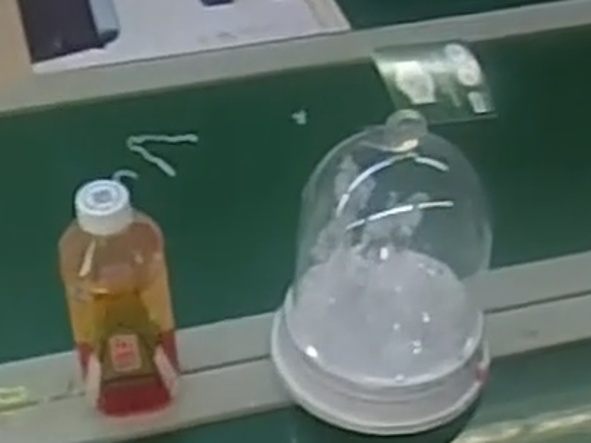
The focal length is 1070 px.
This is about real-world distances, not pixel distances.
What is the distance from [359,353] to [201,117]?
0.31 m

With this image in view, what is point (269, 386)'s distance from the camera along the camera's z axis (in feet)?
2.46

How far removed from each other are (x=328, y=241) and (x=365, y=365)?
94 millimetres

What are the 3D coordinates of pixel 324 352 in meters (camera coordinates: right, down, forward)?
(0.020, 0.092, 0.751)

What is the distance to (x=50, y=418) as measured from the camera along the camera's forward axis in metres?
0.74

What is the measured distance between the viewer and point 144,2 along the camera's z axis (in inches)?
44.14

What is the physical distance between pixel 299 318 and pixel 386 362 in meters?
0.07

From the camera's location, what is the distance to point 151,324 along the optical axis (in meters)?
0.67

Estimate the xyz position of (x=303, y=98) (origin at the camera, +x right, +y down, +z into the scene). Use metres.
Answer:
(0.007, -0.113, 0.988)

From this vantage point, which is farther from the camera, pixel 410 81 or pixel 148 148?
pixel 148 148

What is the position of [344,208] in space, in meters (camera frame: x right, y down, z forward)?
(0.033, -0.008, 0.721)

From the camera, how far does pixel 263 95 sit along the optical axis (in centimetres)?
96.9

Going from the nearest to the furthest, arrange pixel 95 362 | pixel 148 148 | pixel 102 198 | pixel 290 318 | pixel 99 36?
pixel 102 198
pixel 95 362
pixel 290 318
pixel 148 148
pixel 99 36

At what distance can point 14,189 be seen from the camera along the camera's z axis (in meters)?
0.87

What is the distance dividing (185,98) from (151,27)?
0.17 metres

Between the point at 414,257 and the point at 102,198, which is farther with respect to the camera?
the point at 414,257

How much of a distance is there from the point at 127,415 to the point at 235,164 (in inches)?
12.11

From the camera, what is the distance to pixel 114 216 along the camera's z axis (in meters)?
0.63

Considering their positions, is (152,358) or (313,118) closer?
(152,358)

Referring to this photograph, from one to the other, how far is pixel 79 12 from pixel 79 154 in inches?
9.90

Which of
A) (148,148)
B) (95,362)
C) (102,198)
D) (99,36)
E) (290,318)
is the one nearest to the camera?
(102,198)

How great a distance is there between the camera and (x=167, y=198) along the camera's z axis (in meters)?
0.95

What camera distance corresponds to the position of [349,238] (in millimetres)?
756
